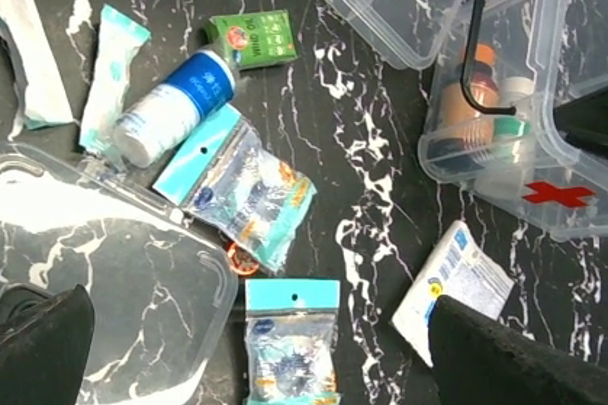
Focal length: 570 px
Input: Let's figure out how wide the green packet located at x=260, y=39 is.
Output: 1.3 in
Input: Estimate the blue-labelled bottle's real width, not how big it looks in the image.
Output: 1.2 in
Input: From where this photo was taken, how far away is the teal packet located at x=292, y=315?
Output: 14.9 in
Input: Measure how far the green packet located at x=260, y=39 and the blue-labelled bottle located at x=160, y=121 are from each other.
Output: 4.0 in
